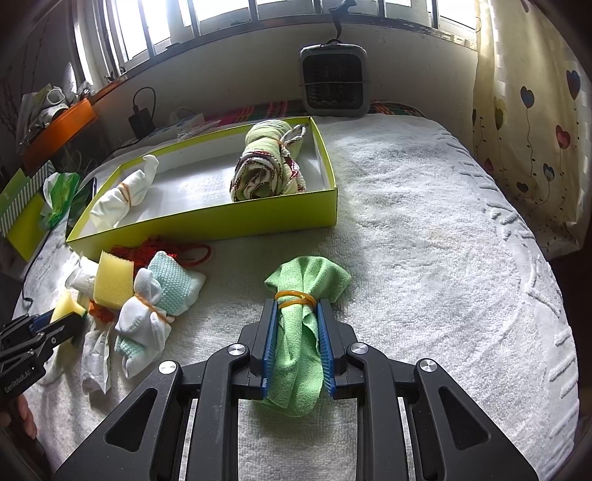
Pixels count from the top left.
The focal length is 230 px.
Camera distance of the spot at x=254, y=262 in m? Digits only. 0.154
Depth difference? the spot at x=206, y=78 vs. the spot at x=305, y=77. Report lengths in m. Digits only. 0.105
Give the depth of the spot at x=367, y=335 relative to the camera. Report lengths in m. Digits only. 0.112
